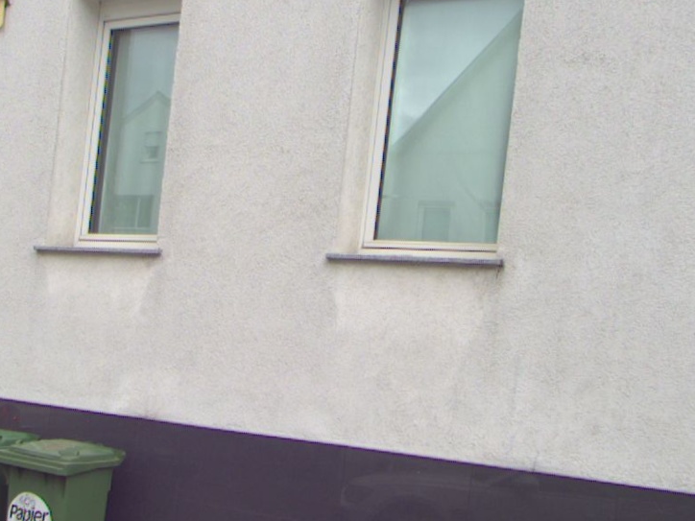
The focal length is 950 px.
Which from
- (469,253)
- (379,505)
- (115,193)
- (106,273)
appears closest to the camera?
(379,505)

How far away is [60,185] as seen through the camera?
215 inches

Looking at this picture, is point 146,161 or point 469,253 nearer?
point 469,253

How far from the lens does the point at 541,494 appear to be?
4.00 m

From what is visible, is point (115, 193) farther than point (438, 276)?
Yes

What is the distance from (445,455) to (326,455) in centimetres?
57

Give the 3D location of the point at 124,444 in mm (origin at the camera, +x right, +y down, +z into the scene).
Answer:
(-1185, 930, 4858)

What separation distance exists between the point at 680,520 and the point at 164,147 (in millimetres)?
2966

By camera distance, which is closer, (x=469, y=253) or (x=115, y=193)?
(x=469, y=253)

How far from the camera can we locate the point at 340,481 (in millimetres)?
4355

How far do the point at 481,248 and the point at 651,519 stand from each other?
1402 mm

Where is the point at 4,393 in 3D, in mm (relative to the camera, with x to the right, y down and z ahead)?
(-1988, 730, 5264)

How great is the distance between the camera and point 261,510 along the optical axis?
4.47 metres

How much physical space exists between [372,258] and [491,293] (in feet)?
2.47

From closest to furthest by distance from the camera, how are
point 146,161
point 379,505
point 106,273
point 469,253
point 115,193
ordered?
point 379,505 → point 469,253 → point 106,273 → point 146,161 → point 115,193

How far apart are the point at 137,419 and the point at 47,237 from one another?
3.95 feet

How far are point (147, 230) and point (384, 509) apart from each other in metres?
2.12

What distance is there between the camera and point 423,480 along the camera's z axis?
418 cm

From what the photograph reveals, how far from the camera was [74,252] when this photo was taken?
5.18 m

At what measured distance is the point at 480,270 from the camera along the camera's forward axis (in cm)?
429

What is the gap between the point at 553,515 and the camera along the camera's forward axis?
3.96 meters

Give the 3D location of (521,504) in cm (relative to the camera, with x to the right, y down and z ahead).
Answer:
(73, 100, 404)

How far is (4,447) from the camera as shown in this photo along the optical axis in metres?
4.67
